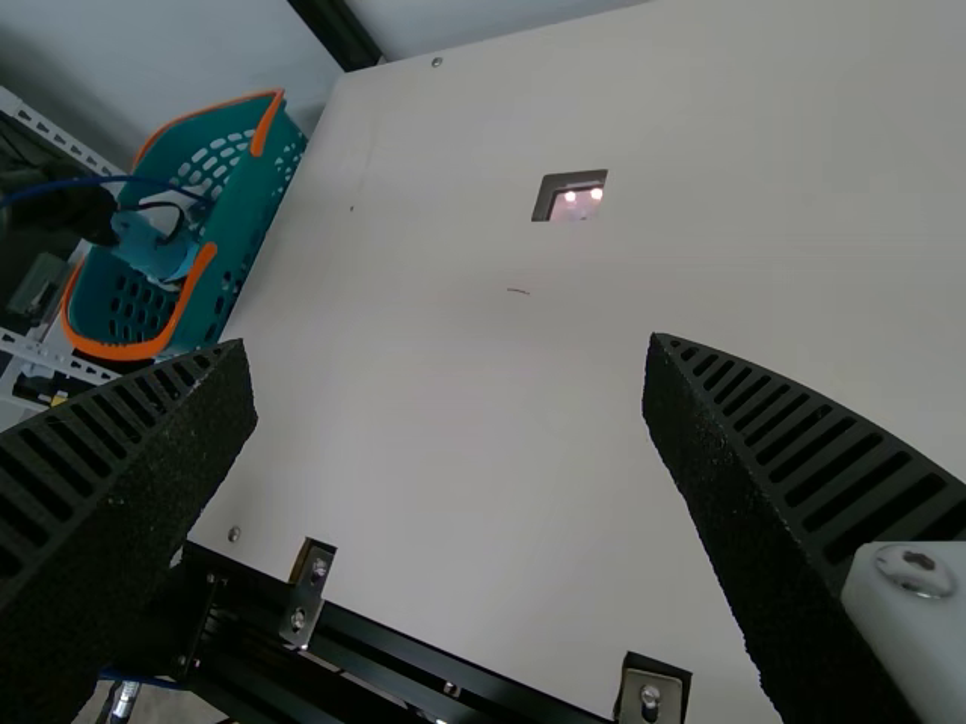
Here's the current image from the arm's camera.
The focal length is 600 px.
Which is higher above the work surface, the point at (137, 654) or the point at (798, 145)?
point at (137, 654)
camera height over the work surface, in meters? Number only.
0.40
